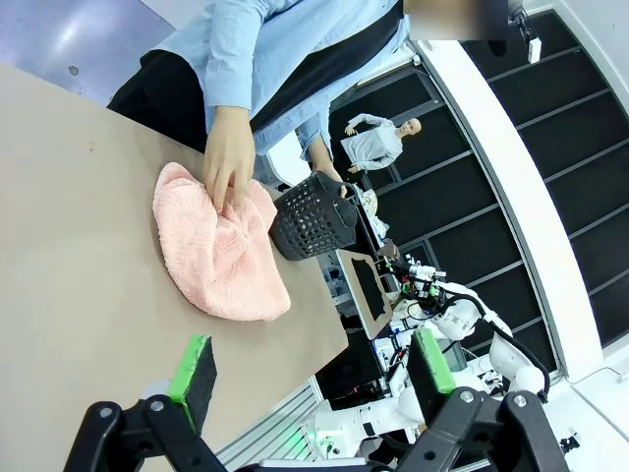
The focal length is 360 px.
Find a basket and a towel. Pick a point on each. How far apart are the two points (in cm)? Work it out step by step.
Basket: pixel (315, 220), depth ~ 94.2 cm
Towel: pixel (203, 261), depth ~ 57.1 cm
Offset in the image plane ~ 20.7 cm
Depth offset = 94.2 - 57.1 = 37.1 cm
Straight-line distance = sqrt(offset in the image plane**2 + depth offset**2) = sqrt(20.7**2 + 37.1**2) = 42.5 cm
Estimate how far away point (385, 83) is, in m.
5.08
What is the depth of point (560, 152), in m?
3.97
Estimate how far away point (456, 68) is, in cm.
466.0
